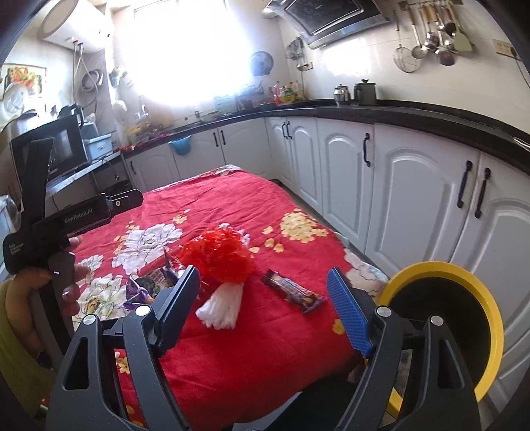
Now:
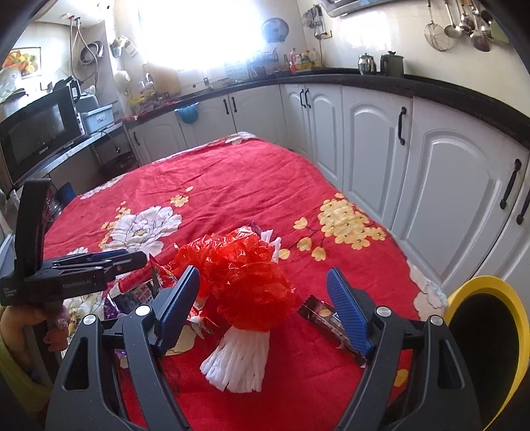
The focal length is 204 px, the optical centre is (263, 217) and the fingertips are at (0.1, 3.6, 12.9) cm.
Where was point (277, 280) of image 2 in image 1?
[242, 249]
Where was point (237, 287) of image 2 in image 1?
[220, 253]
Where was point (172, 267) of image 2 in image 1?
[178, 257]
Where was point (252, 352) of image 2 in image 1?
[229, 300]
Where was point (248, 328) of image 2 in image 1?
[227, 281]
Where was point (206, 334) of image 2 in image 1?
[200, 294]
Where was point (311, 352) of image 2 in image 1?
[269, 305]
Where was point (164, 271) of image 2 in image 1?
[173, 259]
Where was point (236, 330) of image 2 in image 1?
[219, 286]
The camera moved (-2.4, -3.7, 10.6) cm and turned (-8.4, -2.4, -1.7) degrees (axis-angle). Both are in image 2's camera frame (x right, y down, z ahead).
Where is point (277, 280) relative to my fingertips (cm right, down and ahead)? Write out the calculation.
Match in image 1: (242, 249)
Lens distortion: small
Corrected for the turn = (242, 249) rotated by (8.4, 2.4, 1.7) degrees = (250, 218)
Shift in y = 218 - 280 = -62 px
Pixels from centre = 218 - 217 = 1 px
Depth = (focal length · move down - pixels from centre · move ahead) / shift = (204 · (-3.7) - 1 · 10.6) / (-62) = (-754.8 - 10.6) / (-62) = -765.4 / (-62) = 12.3 cm
Right of the camera ≈ 0.9 cm
Down from the camera ≈ 4.0 cm
Offset = (right, down, depth) - fingertips = (0.9, 4.0, 12.3) - (0.1, 3.6, 12.9) = (0.8, 0.4, -0.6) cm
Between the fingers? yes
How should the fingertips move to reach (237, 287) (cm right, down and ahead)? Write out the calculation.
Match in image 1: (220, 253)
Lens distortion: small
Corrected for the turn = (220, 253) rotated by (8.4, 2.4, 1.7) degrees = (229, 221)
Shift in y = 221 - 287 = -66 px
Pixels from centre = 221 - 217 = 4 px
Depth = (focal length · move down - pixels from centre · move ahead) / shift = (204 · (-3.7) - 4 · 10.6) / (-66) = (-754.8 - 42.4) / (-66) = -797.2 / (-66) = 12.1 cm
Right of the camera ≈ -1.6 cm
Down from the camera ≈ 4.3 cm
Offset = (right, down, depth) - fingertips = (-1.6, 4.3, 12.1) - (0.1, 3.6, 12.9) = (-1.7, 0.7, -0.8) cm
Between the fingers? yes
